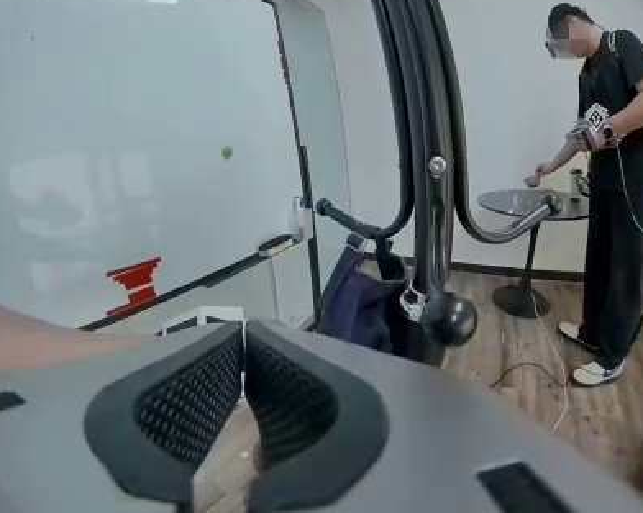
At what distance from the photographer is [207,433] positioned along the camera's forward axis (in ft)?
0.267

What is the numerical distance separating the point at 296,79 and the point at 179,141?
4.120ft

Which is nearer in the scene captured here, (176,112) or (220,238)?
(176,112)

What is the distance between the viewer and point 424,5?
0.435 ft

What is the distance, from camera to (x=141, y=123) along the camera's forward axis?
1.258ft

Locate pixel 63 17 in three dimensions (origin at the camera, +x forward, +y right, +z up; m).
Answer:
(0.164, -0.472, 0.459)

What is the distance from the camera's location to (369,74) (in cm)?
175.6

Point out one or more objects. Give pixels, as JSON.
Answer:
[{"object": "glass whiteboard", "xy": [81, 120]}, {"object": "person", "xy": [614, 169]}, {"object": "small round table", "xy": [509, 204]}]

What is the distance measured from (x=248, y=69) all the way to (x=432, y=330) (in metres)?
0.785

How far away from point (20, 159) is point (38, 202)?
8.9cm

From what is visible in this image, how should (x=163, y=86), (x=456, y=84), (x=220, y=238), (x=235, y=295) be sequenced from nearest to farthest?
(x=456, y=84)
(x=163, y=86)
(x=220, y=238)
(x=235, y=295)

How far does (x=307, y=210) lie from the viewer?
853 millimetres

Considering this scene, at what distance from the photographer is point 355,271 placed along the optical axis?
10.10 inches

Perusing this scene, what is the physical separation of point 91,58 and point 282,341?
2.015ft

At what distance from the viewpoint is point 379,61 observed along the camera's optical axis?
170.0 cm

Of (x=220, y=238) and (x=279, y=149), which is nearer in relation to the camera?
(x=220, y=238)

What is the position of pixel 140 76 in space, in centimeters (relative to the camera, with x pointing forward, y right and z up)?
(34.7, -37.3, 38.6)

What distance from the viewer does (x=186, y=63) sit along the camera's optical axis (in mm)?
424
